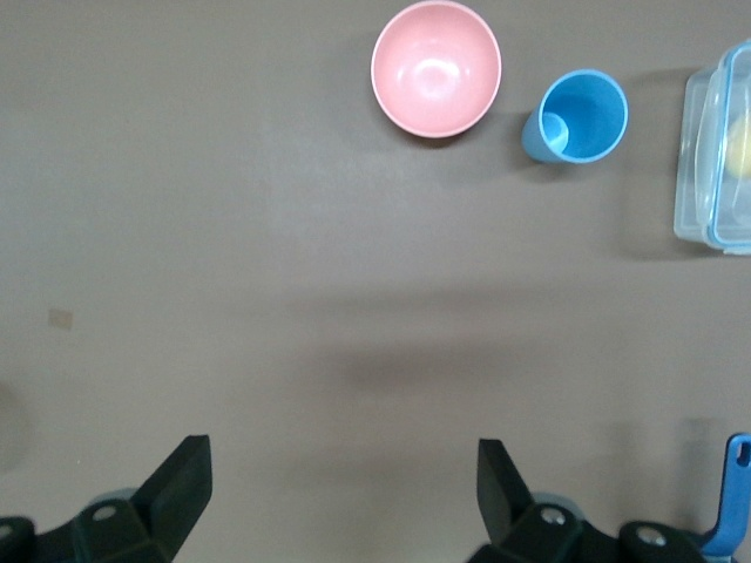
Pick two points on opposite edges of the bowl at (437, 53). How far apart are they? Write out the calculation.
Physical size ≈ 13.6 cm
Opposite edges: (371, 69), (500, 69)
Size in pixels = 500 − 371 = 129 px
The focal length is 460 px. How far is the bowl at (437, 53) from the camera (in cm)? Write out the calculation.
Distance = focal length × physical size ÷ size in pixels = 460 × 13.6 ÷ 129 = 48.5 cm
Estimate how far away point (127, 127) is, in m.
0.54
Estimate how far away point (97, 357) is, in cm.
57.2
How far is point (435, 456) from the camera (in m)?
0.58
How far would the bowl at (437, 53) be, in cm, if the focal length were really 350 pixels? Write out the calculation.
Distance = focal length × physical size ÷ size in pixels = 350 × 13.6 ÷ 129 = 36.9 cm
